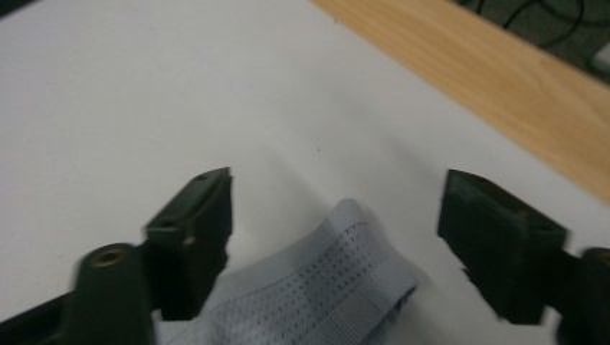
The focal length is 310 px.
Is it the case that the spot at pixel (x=111, y=109) lies farther from the camera than the spot at pixel (x=451, y=255)? Yes or no? -> Yes
Could you estimate how far the spot at pixel (x=39, y=210) is from the camera in centimeters? Just the number. -> 17.4
Quick one: the spot at pixel (x=143, y=158) or the spot at pixel (x=545, y=59), which is farther out from the camera? -> spot at pixel (x=545, y=59)
Please tell me the depth of the spot at pixel (x=258, y=153) as seen from the camera. Answer in centimeters. Just the number. -> 18.1
what depth is the spot at pixel (x=173, y=141) at
Answer in centimeters. Just the number. -> 18.8
